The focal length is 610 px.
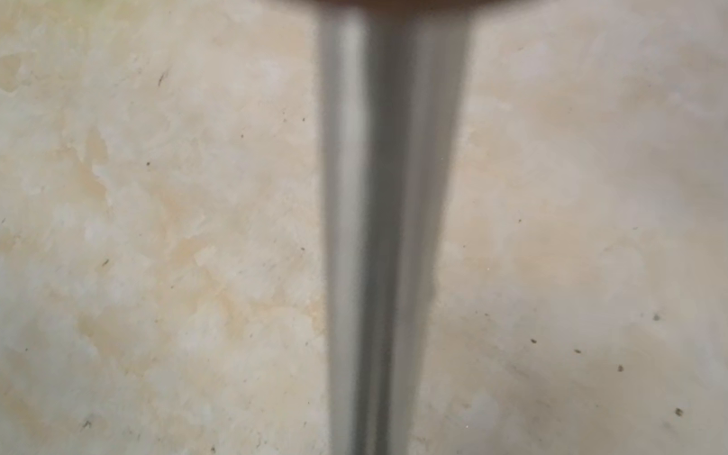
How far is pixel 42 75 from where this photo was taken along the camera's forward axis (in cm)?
40.5

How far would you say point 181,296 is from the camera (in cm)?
32.2

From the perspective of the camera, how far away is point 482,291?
0.270 meters

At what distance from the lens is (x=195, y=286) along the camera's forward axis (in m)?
0.321

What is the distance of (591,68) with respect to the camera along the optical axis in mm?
276

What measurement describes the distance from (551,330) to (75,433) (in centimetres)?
24.0

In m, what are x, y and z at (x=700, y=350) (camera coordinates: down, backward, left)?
(0.042, -0.237, -0.128)

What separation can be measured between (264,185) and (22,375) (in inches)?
6.49

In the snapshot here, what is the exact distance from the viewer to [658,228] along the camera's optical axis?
0.251 metres

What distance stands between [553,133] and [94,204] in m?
0.261

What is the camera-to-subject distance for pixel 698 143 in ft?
0.830

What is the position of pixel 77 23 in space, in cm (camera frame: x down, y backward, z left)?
(-13.2, -40.6, 19.9)

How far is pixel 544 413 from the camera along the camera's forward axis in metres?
0.251

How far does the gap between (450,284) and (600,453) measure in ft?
0.271

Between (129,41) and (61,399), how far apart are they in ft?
0.665

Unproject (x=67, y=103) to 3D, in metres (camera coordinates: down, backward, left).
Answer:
(-0.077, -0.389, 0.194)

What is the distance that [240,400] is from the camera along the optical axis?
29.7cm

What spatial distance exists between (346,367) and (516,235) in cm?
21.8
